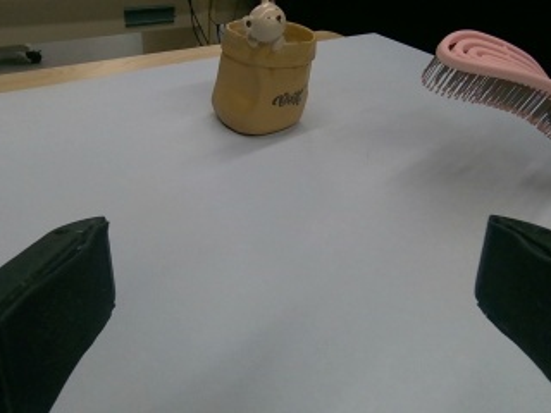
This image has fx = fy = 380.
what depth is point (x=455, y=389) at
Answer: Around 17.1 cm
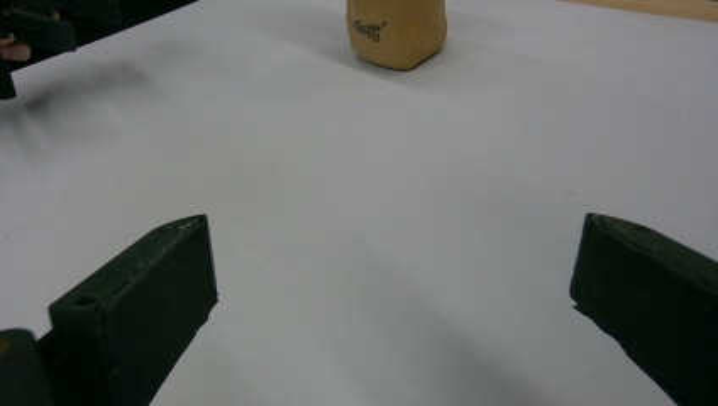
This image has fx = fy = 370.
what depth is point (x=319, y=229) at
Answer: Around 19.7 cm
